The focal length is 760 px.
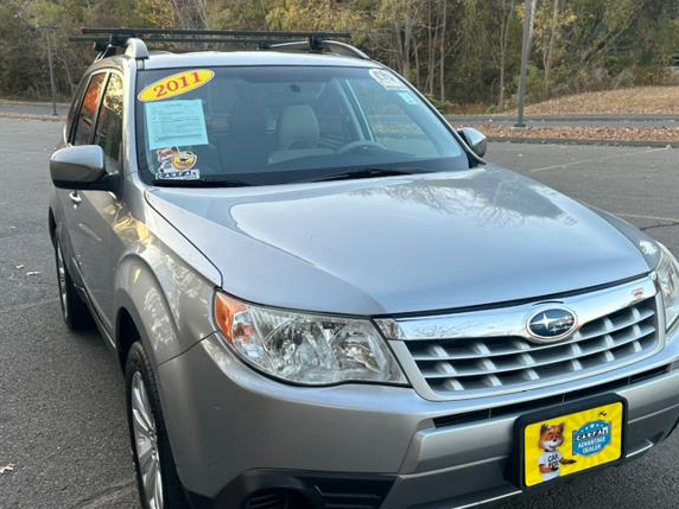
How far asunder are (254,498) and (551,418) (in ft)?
2.81

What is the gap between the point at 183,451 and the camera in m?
2.27

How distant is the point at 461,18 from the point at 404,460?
40311 millimetres

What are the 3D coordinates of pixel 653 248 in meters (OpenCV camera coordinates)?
(1.12, -0.02, 2.66)

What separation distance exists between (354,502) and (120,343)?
51.3 inches

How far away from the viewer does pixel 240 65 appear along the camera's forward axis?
3.67 m

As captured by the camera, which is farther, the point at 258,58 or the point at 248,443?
the point at 258,58

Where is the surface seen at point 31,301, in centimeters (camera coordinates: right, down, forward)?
(-235, 36, 586)

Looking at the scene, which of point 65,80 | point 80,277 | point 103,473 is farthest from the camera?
point 65,80

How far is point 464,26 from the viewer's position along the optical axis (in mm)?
39651

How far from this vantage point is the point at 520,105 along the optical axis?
21.9 meters

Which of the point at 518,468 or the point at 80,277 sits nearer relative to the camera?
the point at 518,468

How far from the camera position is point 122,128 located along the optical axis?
3.37 metres

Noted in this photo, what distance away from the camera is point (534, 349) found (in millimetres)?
2134

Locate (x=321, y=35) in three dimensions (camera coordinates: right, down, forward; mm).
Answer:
(-112, -1346, 4640)

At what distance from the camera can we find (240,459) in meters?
2.09

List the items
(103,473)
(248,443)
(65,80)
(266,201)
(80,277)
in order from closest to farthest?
1. (248,443)
2. (266,201)
3. (103,473)
4. (80,277)
5. (65,80)

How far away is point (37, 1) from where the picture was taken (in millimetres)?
49838

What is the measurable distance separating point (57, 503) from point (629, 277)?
236 cm

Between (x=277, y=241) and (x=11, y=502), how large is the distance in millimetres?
1685

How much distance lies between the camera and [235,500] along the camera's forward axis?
2.12 m

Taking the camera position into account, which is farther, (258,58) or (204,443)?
(258,58)

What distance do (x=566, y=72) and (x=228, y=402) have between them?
38369mm
